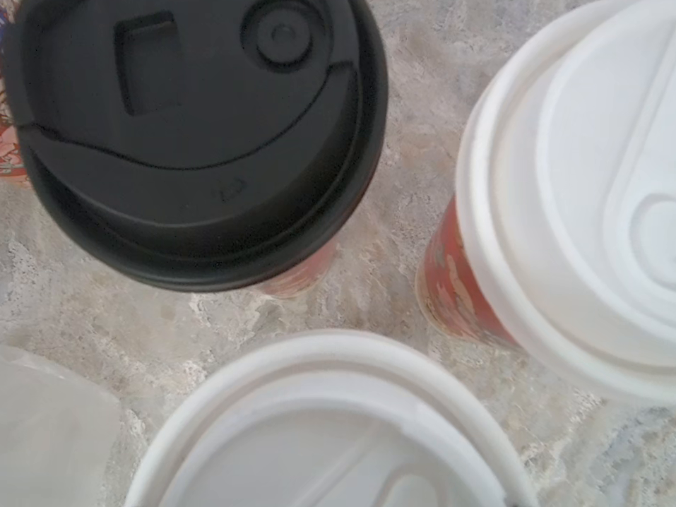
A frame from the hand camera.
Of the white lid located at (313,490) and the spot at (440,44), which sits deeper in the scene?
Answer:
the spot at (440,44)
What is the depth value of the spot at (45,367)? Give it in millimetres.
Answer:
272 millimetres
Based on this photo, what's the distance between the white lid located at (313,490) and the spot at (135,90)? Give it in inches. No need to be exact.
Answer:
3 inches
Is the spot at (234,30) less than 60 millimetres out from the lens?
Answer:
no
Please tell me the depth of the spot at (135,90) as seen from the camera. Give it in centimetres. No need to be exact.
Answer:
11 centimetres
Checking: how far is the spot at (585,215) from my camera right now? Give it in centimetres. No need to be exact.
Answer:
10 centimetres
